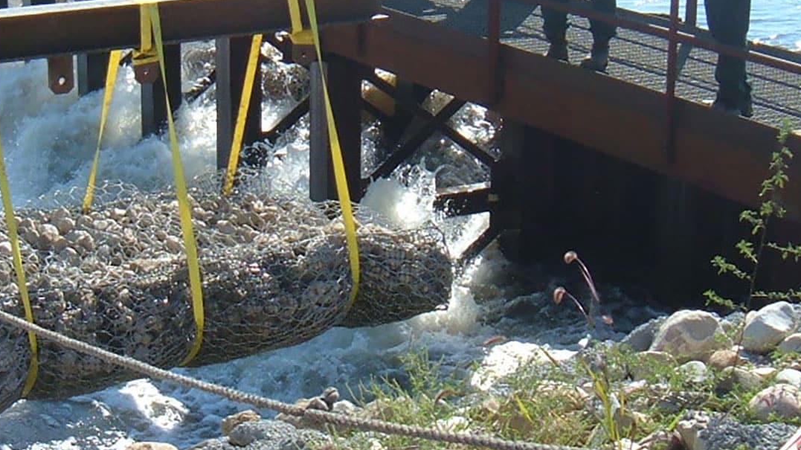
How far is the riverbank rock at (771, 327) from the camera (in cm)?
594.9
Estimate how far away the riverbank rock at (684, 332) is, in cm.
602.7
